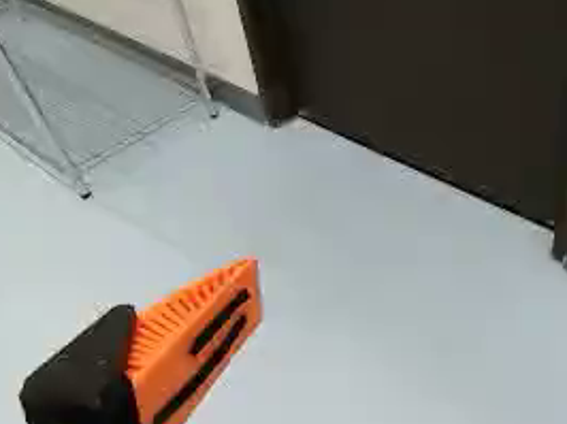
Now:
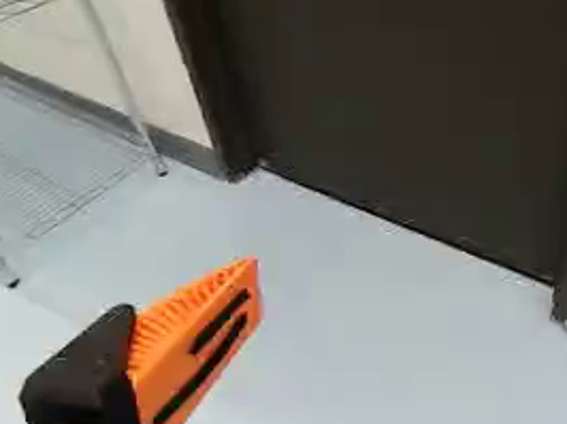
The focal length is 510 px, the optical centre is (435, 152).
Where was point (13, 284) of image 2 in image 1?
[86, 196]
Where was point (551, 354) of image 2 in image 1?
[546, 287]
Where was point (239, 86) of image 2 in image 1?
[286, 38]
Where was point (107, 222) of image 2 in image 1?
[165, 153]
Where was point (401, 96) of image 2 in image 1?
[426, 46]
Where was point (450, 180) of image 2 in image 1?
[466, 126]
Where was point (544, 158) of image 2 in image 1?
[549, 105]
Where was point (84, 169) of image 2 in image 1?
[147, 108]
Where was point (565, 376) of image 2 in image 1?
[557, 306]
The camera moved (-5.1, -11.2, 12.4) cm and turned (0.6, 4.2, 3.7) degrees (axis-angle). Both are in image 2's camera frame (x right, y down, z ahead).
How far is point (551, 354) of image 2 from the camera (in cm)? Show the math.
Match in image 1: (546, 287)
Lens distortion: small
With the camera's turn undone = (546, 287) rotated by (-0.6, -4.2, -3.7) degrees = (516, 285)
Disparity in y = 285 - 354 = -69 px
Pixels from centre = 285 - 152 = 133 px
Depth = (focal length * move down - pixels from centre * move ahead) / disparity = (510 * (-11.2) - 133 * 12.4) / (-69) = (-5712 - 1649.2) / (-69) = -7361.2 / (-69) = 106.7 cm
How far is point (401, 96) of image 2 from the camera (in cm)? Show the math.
Match in image 1: (426, 46)
Lens distortion: small
With the camera's turn undone = (426, 46) rotated by (-0.6, -4.2, -3.7) degrees = (382, 53)
Disparity in y = 53 - 96 = -43 px
Pixels from centre = 53 - 152 = -99 px
Depth = (focal length * move down - pixels from centre * move ahead) / disparity = (510 * (-11.2) - (-99) * 12.4) / (-43) = (-5712 - (-1227.6)) / (-43) = -4484.4 / (-43) = 104.3 cm
